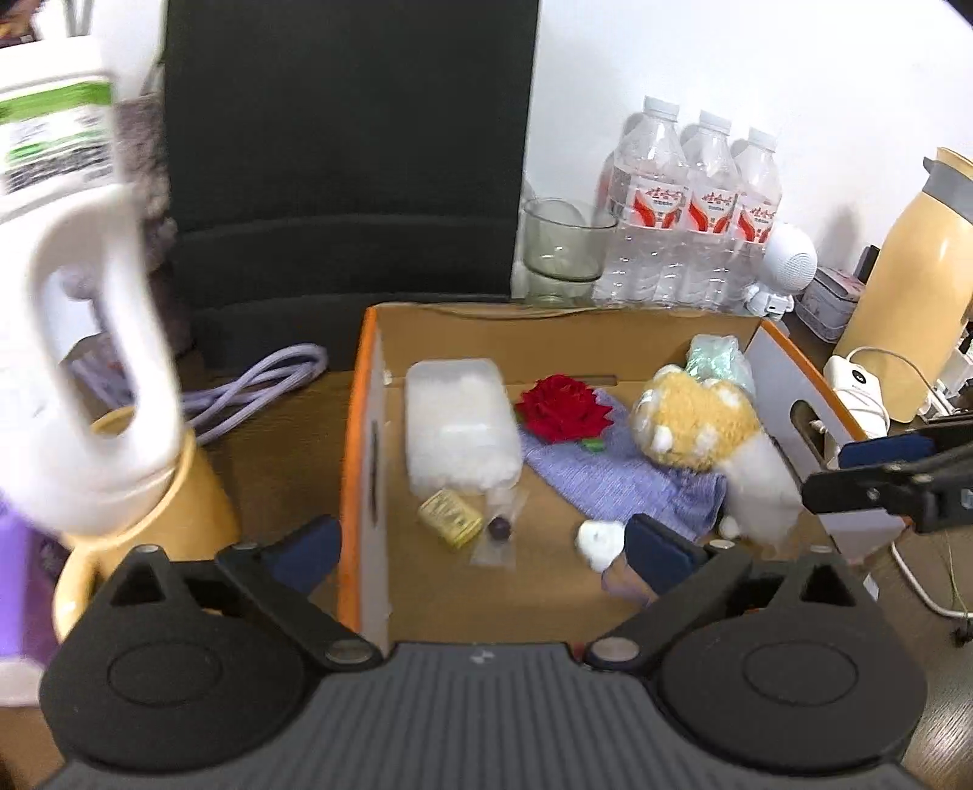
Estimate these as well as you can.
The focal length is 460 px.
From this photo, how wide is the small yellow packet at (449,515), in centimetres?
3.5 cm
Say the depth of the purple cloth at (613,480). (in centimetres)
26.4 cm
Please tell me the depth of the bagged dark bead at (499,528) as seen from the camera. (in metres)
0.245 m
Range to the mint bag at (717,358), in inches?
12.2 in
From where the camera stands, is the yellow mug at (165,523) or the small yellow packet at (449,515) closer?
The yellow mug
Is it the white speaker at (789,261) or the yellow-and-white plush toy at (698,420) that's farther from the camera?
The white speaker
